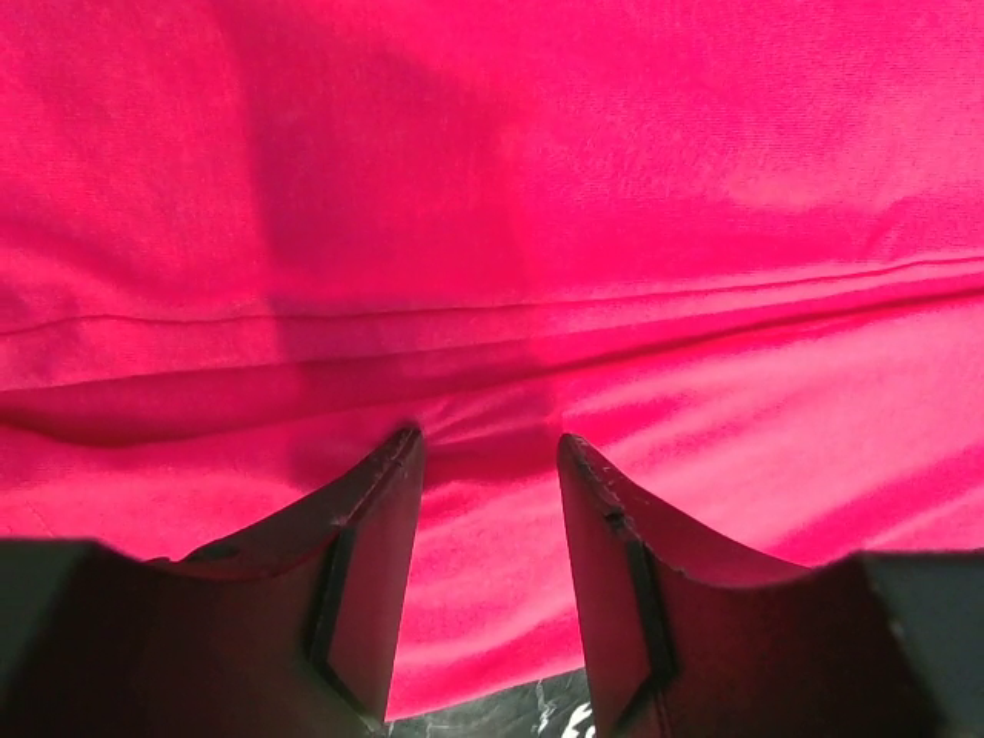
the pink cloth at [674, 231] approach depth from the jaw tips: 3.4 centimeters.
the pink cloth at [674, 231] left/right of gripper: Right.
